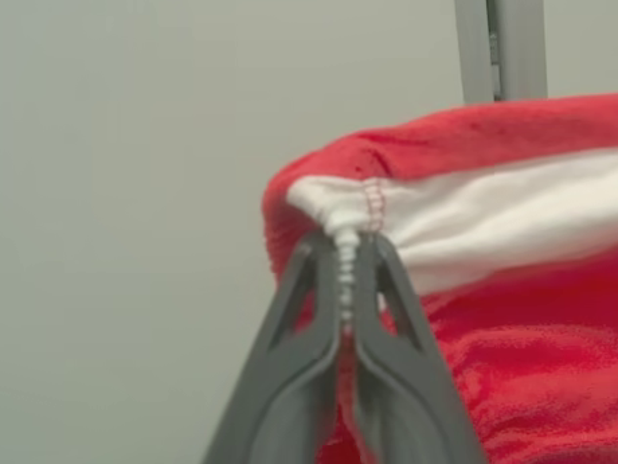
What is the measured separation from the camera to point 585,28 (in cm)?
54.7

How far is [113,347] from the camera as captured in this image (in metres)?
0.522

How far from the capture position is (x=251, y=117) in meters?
0.498

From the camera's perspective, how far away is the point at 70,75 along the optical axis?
456 mm

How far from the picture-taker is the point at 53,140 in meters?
0.467

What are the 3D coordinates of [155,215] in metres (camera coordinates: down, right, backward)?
(-0.012, -0.116, -0.501)

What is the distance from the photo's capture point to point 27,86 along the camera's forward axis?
1.479ft

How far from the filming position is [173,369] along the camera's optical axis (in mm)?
540

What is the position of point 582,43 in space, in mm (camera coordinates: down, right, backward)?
(-161, 234, -550)

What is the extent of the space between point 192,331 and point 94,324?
7.6 centimetres

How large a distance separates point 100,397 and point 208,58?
11.07 inches

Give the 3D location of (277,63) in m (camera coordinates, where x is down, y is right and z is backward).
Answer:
(-0.126, -0.023, -0.492)

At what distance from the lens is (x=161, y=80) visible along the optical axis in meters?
0.474

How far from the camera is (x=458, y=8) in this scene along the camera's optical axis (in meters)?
0.515
